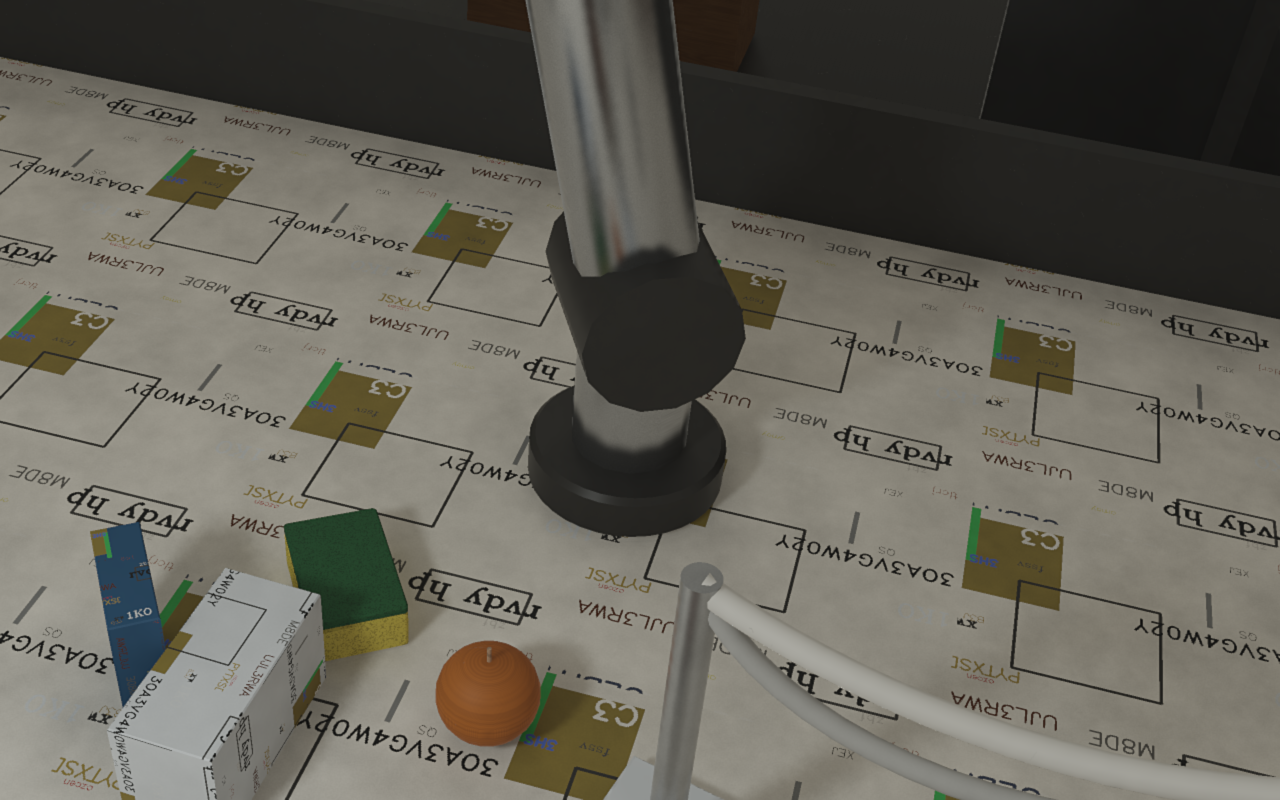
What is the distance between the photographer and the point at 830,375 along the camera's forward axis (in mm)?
1182

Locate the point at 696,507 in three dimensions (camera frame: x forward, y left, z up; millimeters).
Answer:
(1031, -38, -71)

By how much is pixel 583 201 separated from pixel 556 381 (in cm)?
27.4

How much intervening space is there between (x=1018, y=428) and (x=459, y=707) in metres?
0.504

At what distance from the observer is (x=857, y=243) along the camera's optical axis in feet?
4.362

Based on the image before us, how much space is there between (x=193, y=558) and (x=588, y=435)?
263 mm

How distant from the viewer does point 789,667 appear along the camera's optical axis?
37.40 inches

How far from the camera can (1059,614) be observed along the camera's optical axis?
100.4cm

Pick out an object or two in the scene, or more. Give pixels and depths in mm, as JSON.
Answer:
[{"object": "sponge", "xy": [349, 581], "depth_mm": 929}]

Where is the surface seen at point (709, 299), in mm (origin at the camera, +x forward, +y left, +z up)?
(925, -41, 60)

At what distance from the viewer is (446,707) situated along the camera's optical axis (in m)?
0.860

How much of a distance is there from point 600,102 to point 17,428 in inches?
19.48

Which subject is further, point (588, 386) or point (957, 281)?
point (957, 281)

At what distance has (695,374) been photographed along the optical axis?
960 millimetres

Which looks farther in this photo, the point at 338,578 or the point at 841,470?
the point at 841,470

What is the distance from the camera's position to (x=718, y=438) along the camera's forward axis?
1059 mm

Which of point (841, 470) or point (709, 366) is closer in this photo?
point (709, 366)

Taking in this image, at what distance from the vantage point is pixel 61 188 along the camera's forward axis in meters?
1.297
